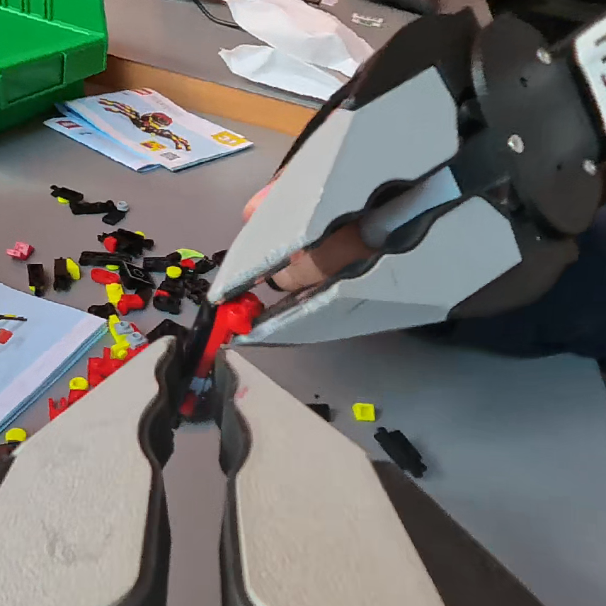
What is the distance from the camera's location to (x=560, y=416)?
1.026 ft

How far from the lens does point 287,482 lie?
0.087 m

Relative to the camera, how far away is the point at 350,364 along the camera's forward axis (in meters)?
0.304

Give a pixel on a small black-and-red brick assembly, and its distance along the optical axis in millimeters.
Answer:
(198, 359), 141 millimeters

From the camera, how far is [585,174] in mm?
224

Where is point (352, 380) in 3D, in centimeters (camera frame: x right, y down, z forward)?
(2.3, 4.0, 29.3)

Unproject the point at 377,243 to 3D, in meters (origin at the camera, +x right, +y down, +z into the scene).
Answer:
(0.024, -0.020, 0.220)

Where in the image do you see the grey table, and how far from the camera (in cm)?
(567, 532), 24.6 cm

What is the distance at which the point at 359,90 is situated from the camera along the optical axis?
16.9cm

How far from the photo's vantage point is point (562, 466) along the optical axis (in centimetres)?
28.1

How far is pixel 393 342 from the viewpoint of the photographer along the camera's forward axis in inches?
13.00

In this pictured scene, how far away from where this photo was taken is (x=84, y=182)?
1.292 ft
